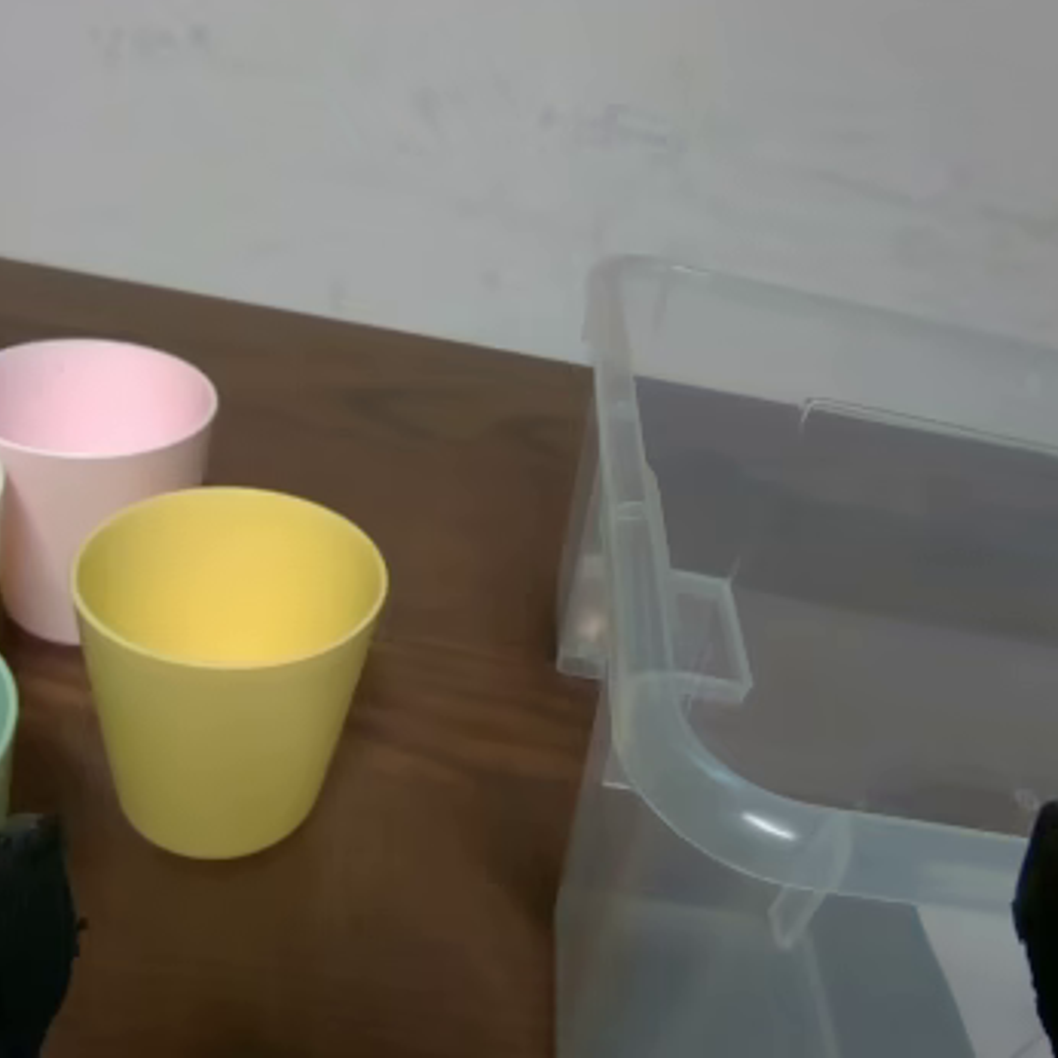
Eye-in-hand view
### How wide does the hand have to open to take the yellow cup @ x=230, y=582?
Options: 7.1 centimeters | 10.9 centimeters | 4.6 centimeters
7.1 centimeters

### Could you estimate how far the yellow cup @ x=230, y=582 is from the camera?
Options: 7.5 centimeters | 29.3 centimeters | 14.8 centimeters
29.3 centimeters

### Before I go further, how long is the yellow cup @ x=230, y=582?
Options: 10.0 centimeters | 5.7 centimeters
10.0 centimeters

